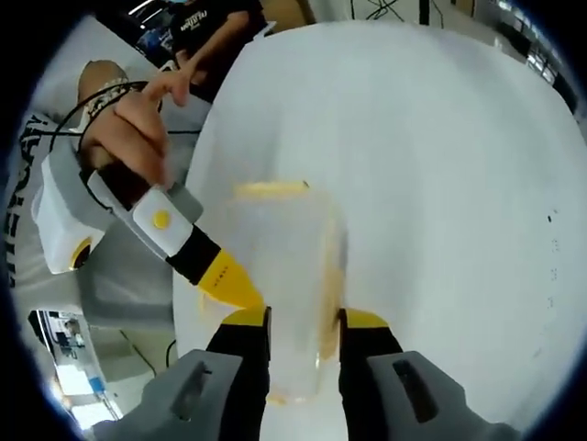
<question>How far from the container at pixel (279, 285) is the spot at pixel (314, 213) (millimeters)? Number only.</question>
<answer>87</answer>
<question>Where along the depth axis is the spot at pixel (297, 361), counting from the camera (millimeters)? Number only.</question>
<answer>181</answer>
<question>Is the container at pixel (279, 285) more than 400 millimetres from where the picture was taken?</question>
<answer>No.</answer>
